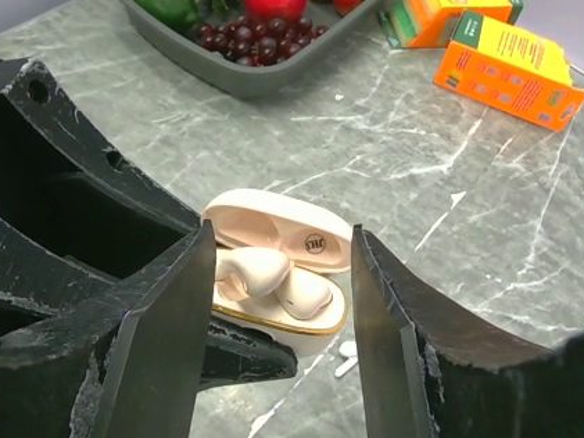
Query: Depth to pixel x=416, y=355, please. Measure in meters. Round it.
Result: Depth: 0.07 m.
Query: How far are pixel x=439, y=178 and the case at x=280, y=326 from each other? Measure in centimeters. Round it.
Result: 45 cm or so.
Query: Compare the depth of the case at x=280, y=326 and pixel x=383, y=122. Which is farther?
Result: Pixel x=383, y=122 is farther.
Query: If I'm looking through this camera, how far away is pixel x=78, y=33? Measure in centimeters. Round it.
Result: The depth is 63 cm.
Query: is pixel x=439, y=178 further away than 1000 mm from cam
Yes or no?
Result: no
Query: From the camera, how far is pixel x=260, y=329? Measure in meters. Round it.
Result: Around 0.18 m.
